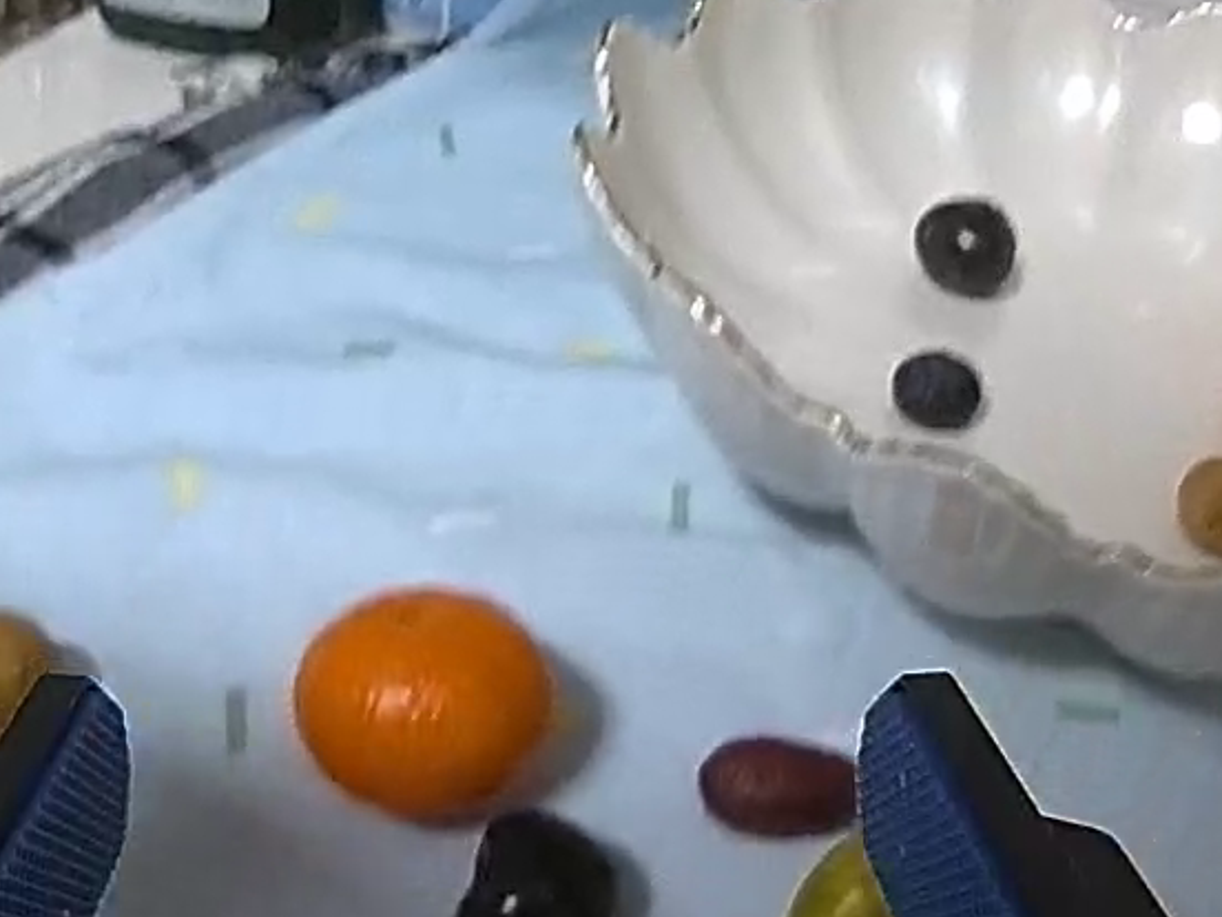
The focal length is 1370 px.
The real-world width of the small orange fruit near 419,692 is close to 42 mm.
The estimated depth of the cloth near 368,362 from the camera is 339 mm.
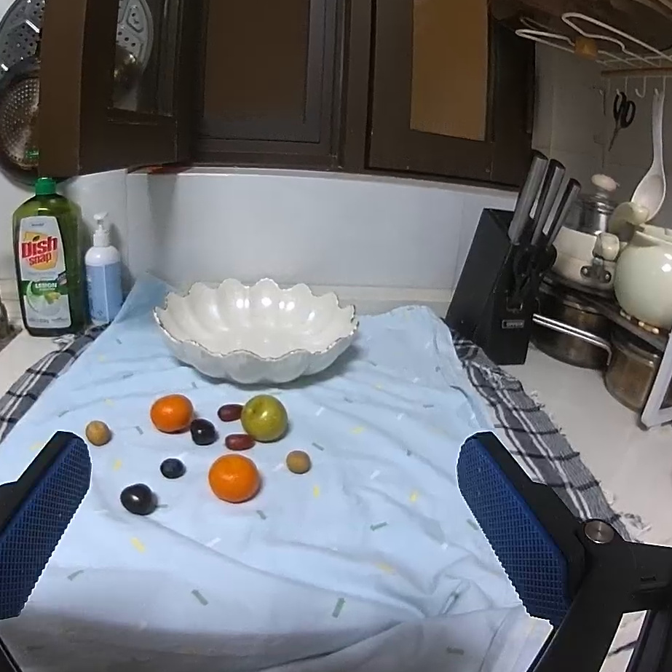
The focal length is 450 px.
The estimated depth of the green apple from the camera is 441 mm.
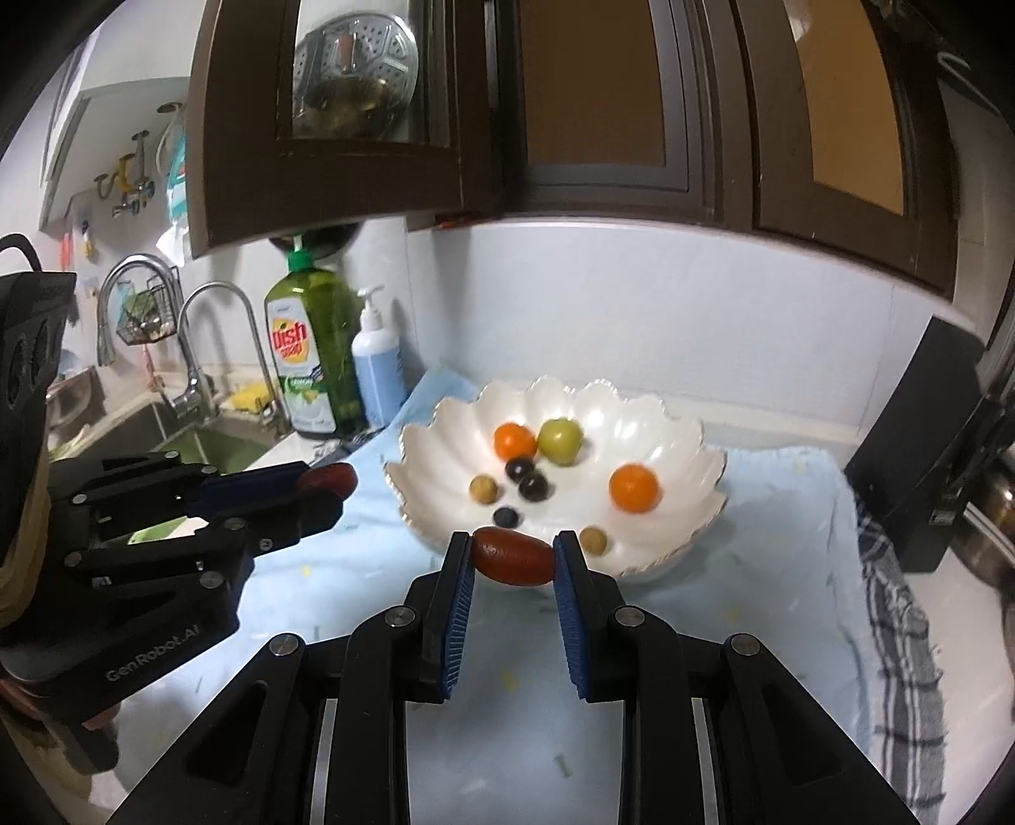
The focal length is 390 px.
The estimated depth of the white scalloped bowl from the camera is 382 mm.
